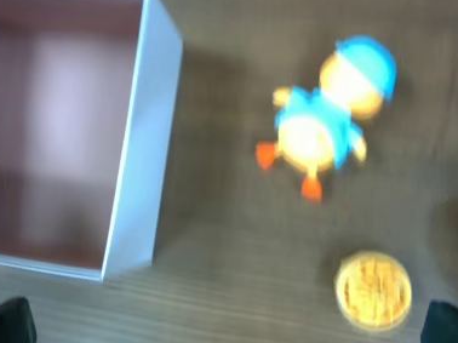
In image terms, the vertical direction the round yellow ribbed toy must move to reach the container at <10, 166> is up.
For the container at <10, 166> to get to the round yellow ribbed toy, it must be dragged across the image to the right.
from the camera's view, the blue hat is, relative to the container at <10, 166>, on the right.
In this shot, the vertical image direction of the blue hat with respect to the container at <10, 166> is up.
